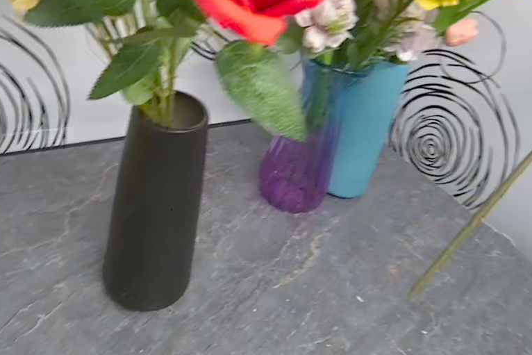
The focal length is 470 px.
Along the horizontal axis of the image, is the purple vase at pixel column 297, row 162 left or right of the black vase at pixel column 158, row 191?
right
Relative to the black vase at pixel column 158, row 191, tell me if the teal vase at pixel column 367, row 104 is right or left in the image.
right
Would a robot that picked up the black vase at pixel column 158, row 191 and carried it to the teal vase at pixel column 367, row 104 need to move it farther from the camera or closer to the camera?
farther
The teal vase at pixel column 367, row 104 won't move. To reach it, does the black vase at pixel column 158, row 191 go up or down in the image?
up
